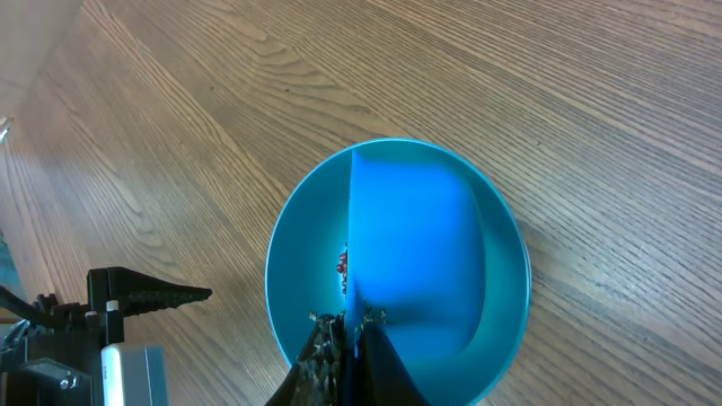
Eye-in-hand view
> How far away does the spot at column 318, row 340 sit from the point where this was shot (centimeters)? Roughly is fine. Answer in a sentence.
From the lens, the spot at column 318, row 340 is about 8 centimeters away.
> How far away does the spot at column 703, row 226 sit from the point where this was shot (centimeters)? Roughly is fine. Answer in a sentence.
From the lens, the spot at column 703, row 226 is about 23 centimeters away.
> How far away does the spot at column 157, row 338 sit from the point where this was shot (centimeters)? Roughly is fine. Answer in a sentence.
From the lens, the spot at column 157, row 338 is about 43 centimeters away.
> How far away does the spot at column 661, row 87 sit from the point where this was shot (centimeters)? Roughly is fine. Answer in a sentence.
From the lens, the spot at column 661, row 87 is about 26 centimeters away.
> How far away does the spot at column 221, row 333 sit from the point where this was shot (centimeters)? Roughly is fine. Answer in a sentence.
From the lens, the spot at column 221, row 333 is about 39 centimeters away.
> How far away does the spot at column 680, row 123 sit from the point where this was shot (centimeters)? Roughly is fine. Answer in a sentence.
From the lens, the spot at column 680, row 123 is about 25 centimeters away.
